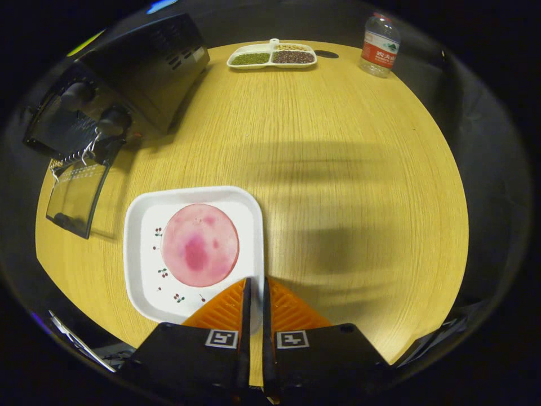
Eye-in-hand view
The z-distance from the camera to the white square plate located at [137, 254] is 148 millimeters.
The depth of the point at [280, 182] is 166 millimeters.
Along the camera's viewing axis, the point at [246, 322] is 79 millimeters out.
